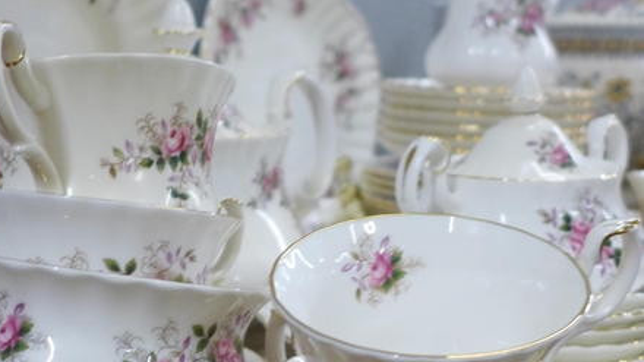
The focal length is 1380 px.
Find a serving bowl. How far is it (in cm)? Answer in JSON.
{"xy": [90, 340], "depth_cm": 44.9}
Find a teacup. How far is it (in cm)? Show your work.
Pixel: (436, 320)
Opposite edges: (267, 334), (621, 299)
Size in the image = √((621 − 267)² + (334 − 299)²) = 356 px
Actual size ≈ 12.2 cm
Depth = focal length × actual size / size in the image = 1380 × 12.2 / 356 = 47.3 cm
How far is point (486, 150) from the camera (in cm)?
55.7
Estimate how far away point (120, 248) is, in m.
0.463
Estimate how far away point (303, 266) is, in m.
0.470
